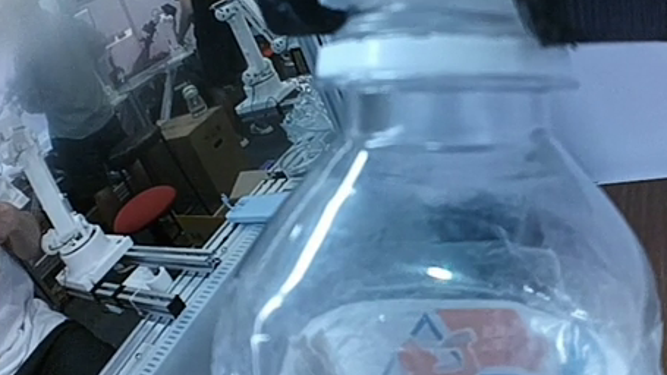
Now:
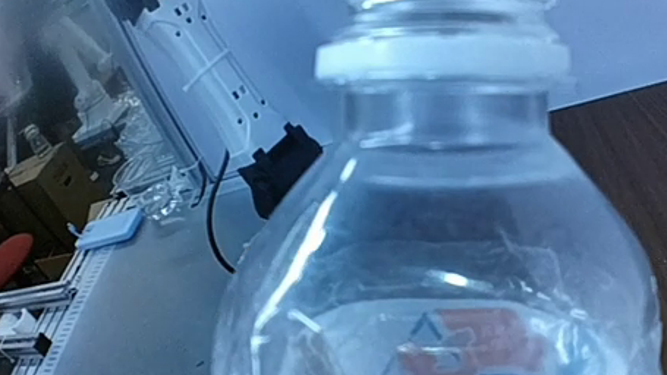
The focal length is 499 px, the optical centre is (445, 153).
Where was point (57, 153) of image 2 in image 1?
[212, 115]
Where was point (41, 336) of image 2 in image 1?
[177, 298]
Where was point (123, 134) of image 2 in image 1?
[289, 115]
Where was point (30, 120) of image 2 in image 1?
[189, 80]
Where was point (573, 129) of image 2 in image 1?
out of view
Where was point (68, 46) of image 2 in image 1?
[242, 21]
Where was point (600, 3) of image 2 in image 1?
out of view
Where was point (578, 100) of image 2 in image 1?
out of view
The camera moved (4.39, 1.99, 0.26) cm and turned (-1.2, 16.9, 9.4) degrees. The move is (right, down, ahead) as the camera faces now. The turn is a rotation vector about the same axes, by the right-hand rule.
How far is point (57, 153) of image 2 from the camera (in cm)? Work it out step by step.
Same point in image 1: (212, 115)
Lens distortion: too large to triangulate
Estimated depth: about 224.0 cm
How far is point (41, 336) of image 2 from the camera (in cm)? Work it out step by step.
Same point in image 1: (177, 298)
Lens distortion: too large to triangulate
Estimated depth: about 53.4 cm
